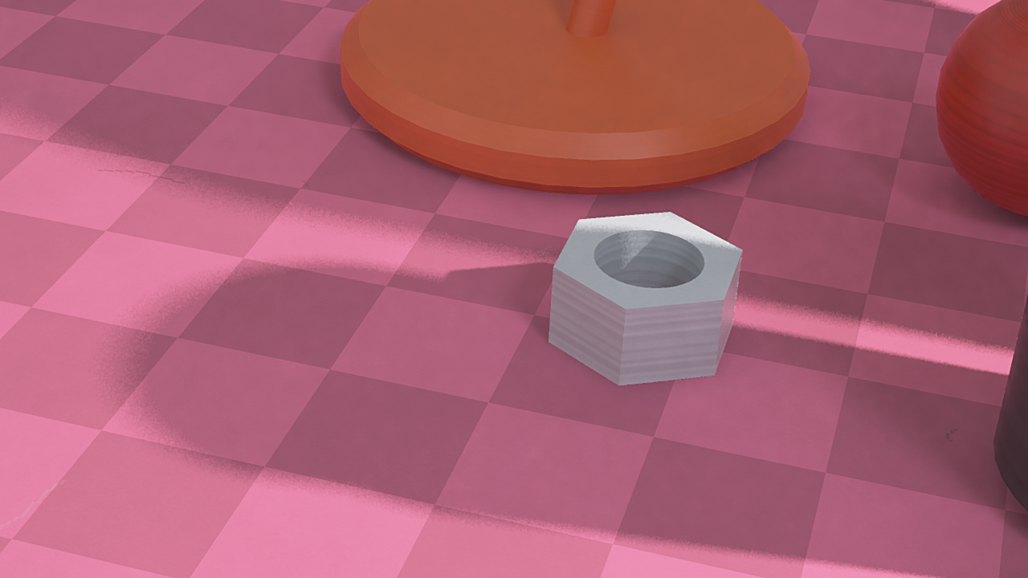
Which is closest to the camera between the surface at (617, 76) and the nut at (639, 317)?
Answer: the nut at (639, 317)
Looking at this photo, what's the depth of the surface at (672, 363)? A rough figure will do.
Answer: roughly 39 centimetres
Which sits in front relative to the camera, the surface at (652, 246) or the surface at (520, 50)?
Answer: the surface at (652, 246)
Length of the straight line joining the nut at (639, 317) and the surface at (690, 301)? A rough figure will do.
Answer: roughly 1 centimetre
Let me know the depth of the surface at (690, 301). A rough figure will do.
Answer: roughly 39 centimetres
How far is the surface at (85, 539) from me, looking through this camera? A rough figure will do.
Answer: roughly 34 centimetres
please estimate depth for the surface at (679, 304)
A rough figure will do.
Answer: roughly 38 centimetres
